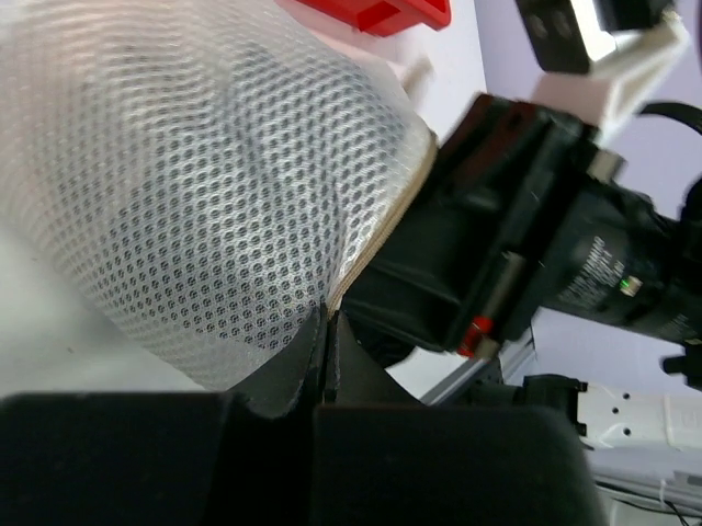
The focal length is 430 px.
(1) Need depth of pixel 445,216 from the camera. Answer in inches.
Solution: The z-distance from the camera to pixel 445,216 is 6.6 inches.
(2) From the camera, how far is pixel 43,316 in inches?
Solution: From where the picture was taken, pixel 43,316 is about 8.7 inches away.
(3) Which is nearer to the camera, would you say: pixel 501,304 or pixel 669,175?
Solution: In this photo, of pixel 501,304 and pixel 669,175, the one closer to the camera is pixel 501,304.
(4) what is distance of pixel 626,384 to the camera
Answer in inches.
Solution: From the look of it, pixel 626,384 is 28.4 inches from the camera.
(5) What is the distance between the camera and pixel 177,319 in inches?
Solution: The distance between the lens and pixel 177,319 is 6.2 inches.
